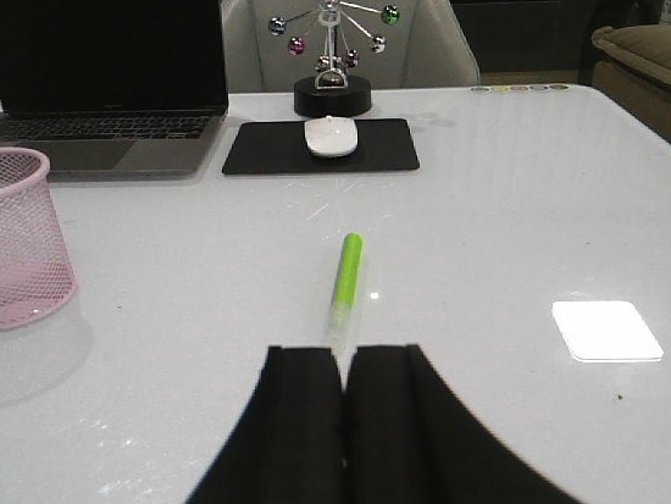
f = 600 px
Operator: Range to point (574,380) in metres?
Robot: ~0.357 m.
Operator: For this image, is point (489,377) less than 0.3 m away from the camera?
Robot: No.
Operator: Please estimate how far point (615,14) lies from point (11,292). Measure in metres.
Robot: ~2.000 m.
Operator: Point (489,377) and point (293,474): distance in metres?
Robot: ~0.295 m.
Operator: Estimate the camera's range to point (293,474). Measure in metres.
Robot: ~0.084 m.
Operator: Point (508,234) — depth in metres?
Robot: ~0.501 m.
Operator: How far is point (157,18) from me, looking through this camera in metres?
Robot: ~0.745 m.
